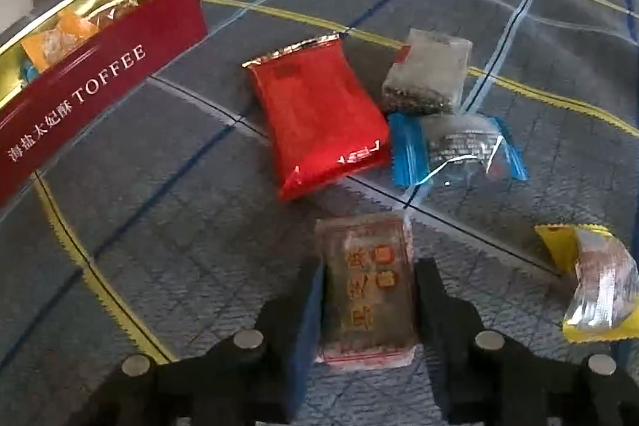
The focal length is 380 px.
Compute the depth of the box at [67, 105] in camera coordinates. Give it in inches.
Around 7.4 inches
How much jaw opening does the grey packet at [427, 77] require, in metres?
Around 0.037 metres
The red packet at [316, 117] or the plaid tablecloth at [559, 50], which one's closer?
The red packet
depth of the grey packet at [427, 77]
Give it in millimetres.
Around 173 millimetres
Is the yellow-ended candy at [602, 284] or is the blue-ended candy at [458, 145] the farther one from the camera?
The blue-ended candy
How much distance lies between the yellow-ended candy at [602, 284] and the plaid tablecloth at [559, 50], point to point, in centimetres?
Around 18.7 centimetres
